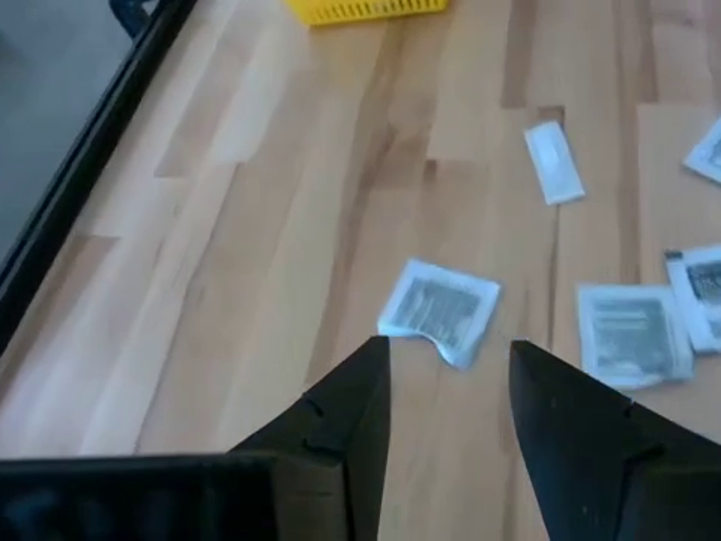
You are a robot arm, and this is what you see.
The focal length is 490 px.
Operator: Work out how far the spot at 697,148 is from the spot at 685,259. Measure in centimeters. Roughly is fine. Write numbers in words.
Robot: Eight centimetres.
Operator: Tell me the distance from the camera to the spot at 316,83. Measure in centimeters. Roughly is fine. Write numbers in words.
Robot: Thirty-nine centimetres.
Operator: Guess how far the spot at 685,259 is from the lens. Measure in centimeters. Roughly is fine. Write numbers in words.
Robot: Twenty-four centimetres.
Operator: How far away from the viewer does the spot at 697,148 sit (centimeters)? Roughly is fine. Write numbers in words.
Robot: Twenty-six centimetres.
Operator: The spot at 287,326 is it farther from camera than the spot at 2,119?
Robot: No.
